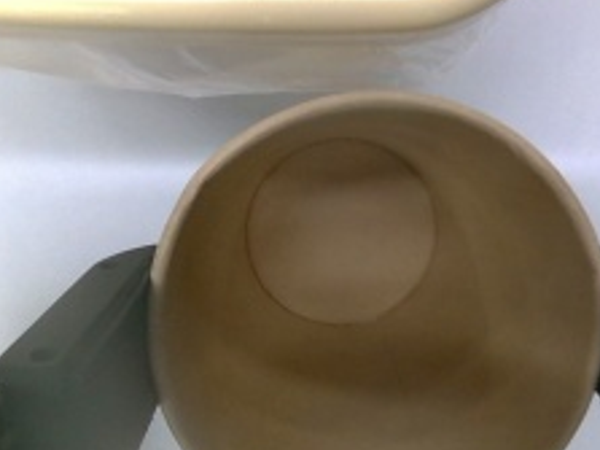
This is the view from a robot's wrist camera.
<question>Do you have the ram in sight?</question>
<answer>no</answer>
